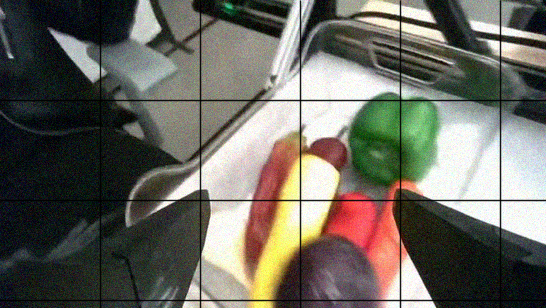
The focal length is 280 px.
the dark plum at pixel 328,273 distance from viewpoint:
13.8 cm.
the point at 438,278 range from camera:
8.1 cm.
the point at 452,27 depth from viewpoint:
27.9 cm.
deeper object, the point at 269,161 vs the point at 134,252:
The point at 269,161.
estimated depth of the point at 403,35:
31.0 cm.
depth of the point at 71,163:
46.3 cm.
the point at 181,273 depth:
8.2 cm.
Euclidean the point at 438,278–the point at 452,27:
29.2 cm.
